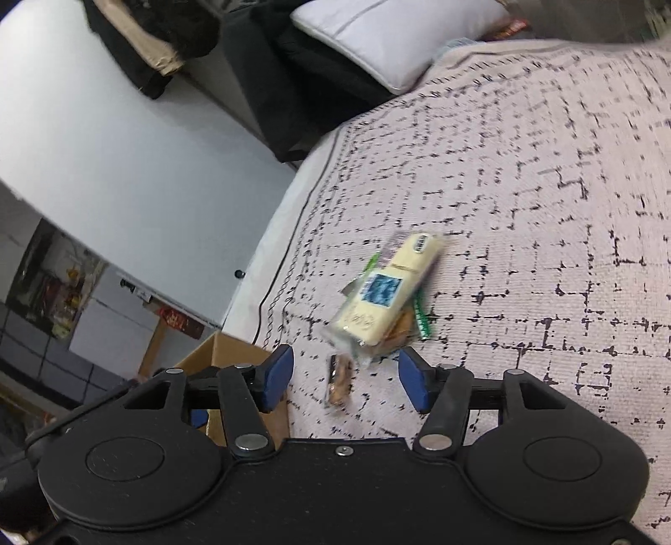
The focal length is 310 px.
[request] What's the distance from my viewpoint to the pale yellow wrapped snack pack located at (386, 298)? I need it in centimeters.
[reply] Roughly 23.8 cm.
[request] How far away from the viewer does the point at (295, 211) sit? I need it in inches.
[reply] Roughly 20.0 in.
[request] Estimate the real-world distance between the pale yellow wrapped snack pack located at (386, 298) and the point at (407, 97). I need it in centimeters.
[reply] Roughly 33.9 cm.
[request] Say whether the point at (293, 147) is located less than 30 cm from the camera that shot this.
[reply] No.
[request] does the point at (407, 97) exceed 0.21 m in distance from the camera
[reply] Yes.
